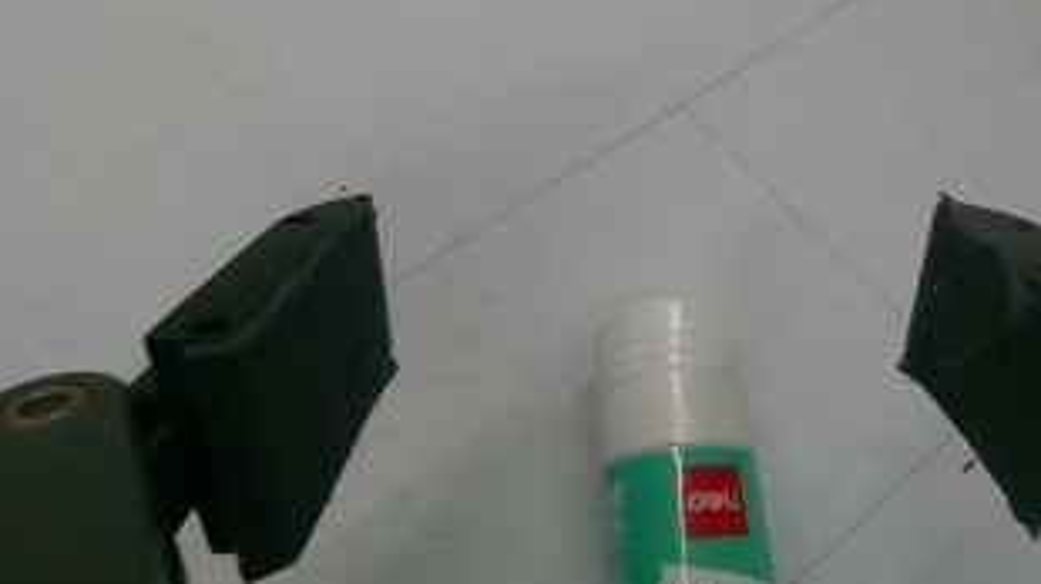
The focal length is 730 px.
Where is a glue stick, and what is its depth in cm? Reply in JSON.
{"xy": [693, 528], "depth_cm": 10.4}
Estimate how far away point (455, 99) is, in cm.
16.9
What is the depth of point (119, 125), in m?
0.164
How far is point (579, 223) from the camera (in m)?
0.155
